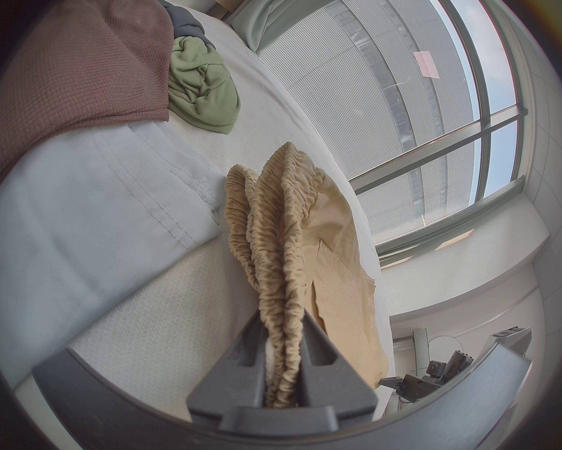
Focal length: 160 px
The depth of the spot at (378, 228) is 1680 millimeters.
The depth of the spot at (319, 129) is 1034 millimeters.
The depth of the spot at (419, 265) is 1485 millimeters.
